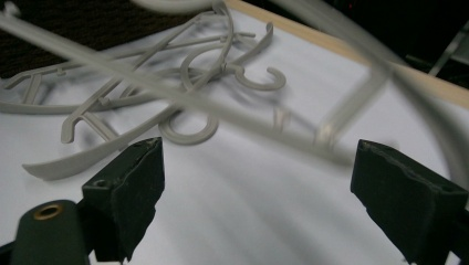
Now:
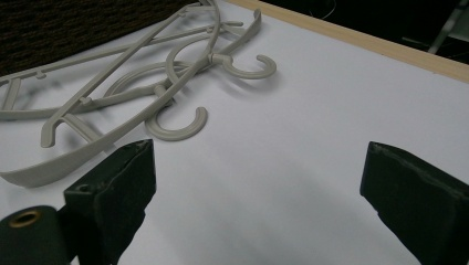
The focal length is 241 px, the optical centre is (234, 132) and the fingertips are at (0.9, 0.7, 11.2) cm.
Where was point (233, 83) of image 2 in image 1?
[244, 93]
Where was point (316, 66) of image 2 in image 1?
[323, 82]
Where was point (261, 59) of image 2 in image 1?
[272, 71]
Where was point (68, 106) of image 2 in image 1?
[87, 105]
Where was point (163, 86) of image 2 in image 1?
[177, 91]
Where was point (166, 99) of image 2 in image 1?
[180, 104]
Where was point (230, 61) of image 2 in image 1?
[242, 71]
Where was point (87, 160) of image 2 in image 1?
[103, 158]
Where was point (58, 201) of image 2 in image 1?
[75, 195]
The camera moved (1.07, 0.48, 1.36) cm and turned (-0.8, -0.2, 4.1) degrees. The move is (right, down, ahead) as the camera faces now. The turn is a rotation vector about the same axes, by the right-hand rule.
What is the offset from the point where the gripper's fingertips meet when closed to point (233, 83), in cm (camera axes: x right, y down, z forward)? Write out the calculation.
In image 1: (244, 93)
Lens distortion: small
Without the rotation = (244, 93) rotated by (0.8, 0.2, -4.1) degrees = (242, 89)
Shift in x = 242 - 233 = 9 px, too small to triangulate
Depth: about 30.0 cm
Right of the camera = (x - centre x) * depth / focal length = (233 - 234) * 30.0 / 241 = -0.1 cm
Down from the camera = (y - centre y) * depth / focal length = (83 - 132) * 30.0 / 241 = -6.1 cm
Offset = (right, down, depth) - fingertips = (-0.1, -6.1, 30.0) - (0.9, 0.7, 11.2) = (-1.0, -6.8, 18.8) cm
Would closing now pinch that exact spot? no
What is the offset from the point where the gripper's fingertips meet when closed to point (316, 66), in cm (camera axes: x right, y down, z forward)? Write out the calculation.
In image 1: (323, 82)
Lens distortion: small
Without the rotation = (323, 82) rotated by (0.8, 0.2, -4.1) degrees = (320, 72)
Shift in y = 72 - 66 = 6 px, too small to triangulate
Depth: about 31.8 cm
Right of the camera: about 11.0 cm
Down from the camera: about -8.7 cm
Offset = (right, down, depth) - fingertips = (11.0, -8.7, 31.8) - (0.9, 0.7, 11.2) = (10.1, -9.4, 20.6) cm
Would closing now pinch that exact spot? no
